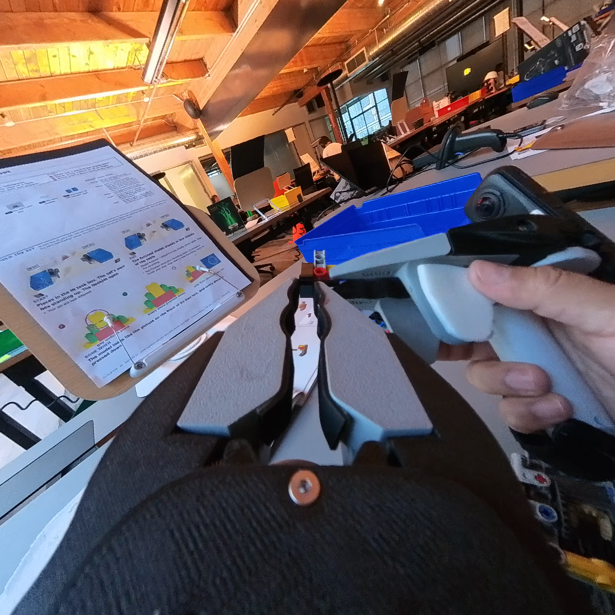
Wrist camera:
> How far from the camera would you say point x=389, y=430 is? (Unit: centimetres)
Around 6.4 centimetres
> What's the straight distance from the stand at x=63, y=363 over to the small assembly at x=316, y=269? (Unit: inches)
Around 15.4 inches
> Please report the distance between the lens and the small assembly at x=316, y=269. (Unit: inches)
Around 6.4 inches
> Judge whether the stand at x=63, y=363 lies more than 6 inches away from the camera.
Yes
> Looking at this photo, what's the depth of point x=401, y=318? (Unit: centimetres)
Around 16.9 centimetres
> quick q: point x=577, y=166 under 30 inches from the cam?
Yes
